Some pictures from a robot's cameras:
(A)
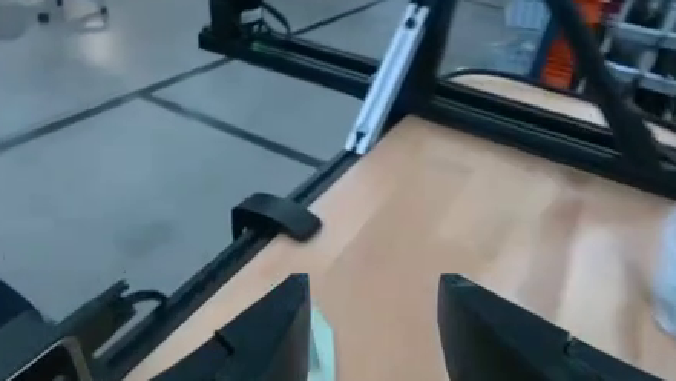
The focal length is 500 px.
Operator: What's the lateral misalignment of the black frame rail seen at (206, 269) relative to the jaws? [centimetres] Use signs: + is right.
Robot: -8
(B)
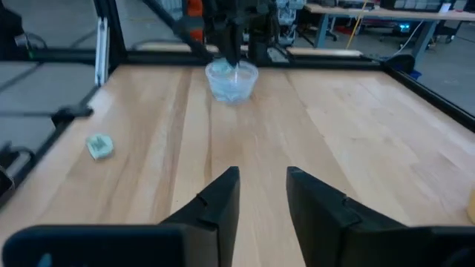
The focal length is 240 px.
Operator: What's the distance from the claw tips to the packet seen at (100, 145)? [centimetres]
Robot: 32
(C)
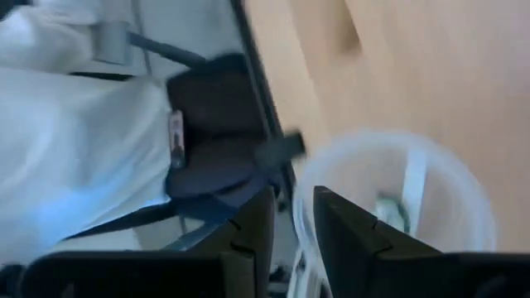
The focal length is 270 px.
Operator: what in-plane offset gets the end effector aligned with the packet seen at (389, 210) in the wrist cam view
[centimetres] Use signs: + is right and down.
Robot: +8, +5
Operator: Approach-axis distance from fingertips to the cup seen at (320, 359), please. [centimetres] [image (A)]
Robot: 12
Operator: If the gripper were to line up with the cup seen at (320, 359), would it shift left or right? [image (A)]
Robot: left
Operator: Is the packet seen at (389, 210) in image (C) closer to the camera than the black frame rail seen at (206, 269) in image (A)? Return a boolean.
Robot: True
